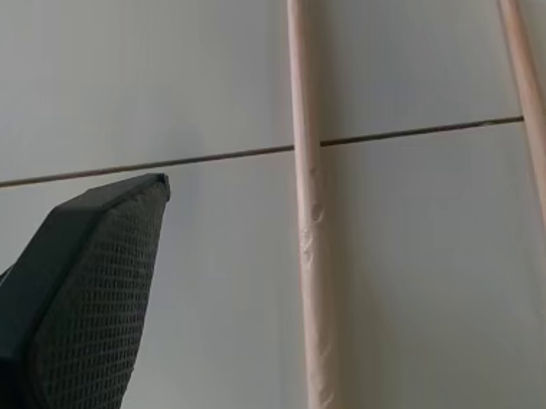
From where the picture was taken, the surface at (337, 39) is about six inches away.
From the lens, the surface at (126, 71) is about six inches away.
The surface at (519, 333) has a depth from the camera of five inches.
